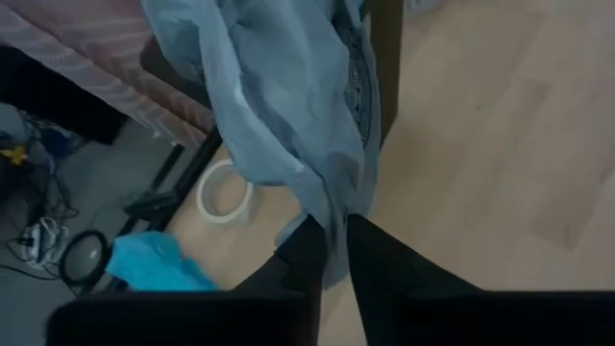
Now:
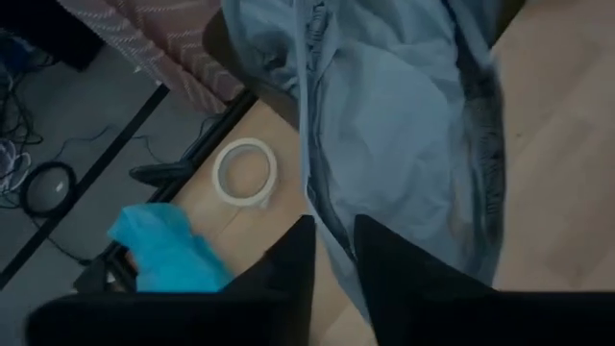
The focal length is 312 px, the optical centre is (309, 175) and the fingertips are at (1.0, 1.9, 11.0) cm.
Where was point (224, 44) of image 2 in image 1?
[161, 61]
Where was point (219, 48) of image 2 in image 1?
[157, 65]
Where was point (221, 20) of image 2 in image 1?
[154, 40]
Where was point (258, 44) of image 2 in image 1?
[184, 52]
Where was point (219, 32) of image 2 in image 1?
[155, 50]
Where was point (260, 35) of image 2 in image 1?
[179, 37]
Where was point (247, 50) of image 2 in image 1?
[179, 61]
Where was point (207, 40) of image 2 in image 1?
[143, 58]
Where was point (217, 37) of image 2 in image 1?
[152, 55]
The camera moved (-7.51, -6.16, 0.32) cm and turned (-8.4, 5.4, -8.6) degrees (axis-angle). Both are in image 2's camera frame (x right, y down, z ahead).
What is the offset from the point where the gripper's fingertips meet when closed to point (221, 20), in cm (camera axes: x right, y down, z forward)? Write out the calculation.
In image 1: (154, 40)
Lens distortion: small
With the camera's turn undone = (154, 40) rotated by (8.4, -5.4, 8.6) degrees = (129, -56)
Disparity in x = 129 - 221 = -92 px
Pixels from centre = 129 - 309 = -180 px
Depth = (focal length * move right - pixels from centre * move ahead) / disparity = (312 * (-7.51) - (-180) * 0.32) / (-92) = (-2343.12 - (-57.6)) / (-92) = -2285.52 / (-92) = 24.8 cm
Right of the camera = (x - centre x) * depth / focal length = (221 - 309) * 24.8 / 312 = -7.0 cm
Down from the camera = (y - centre y) * depth / focal length = (20 - 175) * 24.8 / 312 = -12.3 cm
Offset = (right, down, depth) - fingertips = (-7.0, -12.3, 24.8) - (1.0, 1.9, 11.0) = (-8.0, -14.2, 13.8) cm
If I closed now, would that point be between the fingertips? no
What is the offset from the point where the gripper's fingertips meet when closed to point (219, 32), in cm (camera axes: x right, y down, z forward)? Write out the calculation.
In image 1: (155, 50)
Lens distortion: small
With the camera's turn undone = (155, 50) rotated by (8.4, -5.4, 8.6) degrees = (129, -43)
Disparity in x = 129 - 219 = -90 px
Pixels from centre = 129 - 309 = -180 px
Depth = (focal length * move right - pixels from centre * move ahead) / disparity = (312 * (-7.51) - (-180) * 0.32) / (-90) = (-2343.12 - (-57.6)) / (-90) = -2285.52 / (-90) = 25.4 cm
Right of the camera = (x - centre x) * depth / focal length = (219 - 309) * 25.4 / 312 = -7.3 cm
Down from the camera = (y - centre y) * depth / focal length = (32 - 175) * 25.4 / 312 = -11.6 cm
Offset = (right, down, depth) - fingertips = (-7.3, -11.6, 25.4) - (1.0, 1.9, 11.0) = (-8.3, -13.5, 14.4) cm
If I closed now, would that point be between the fingertips? no
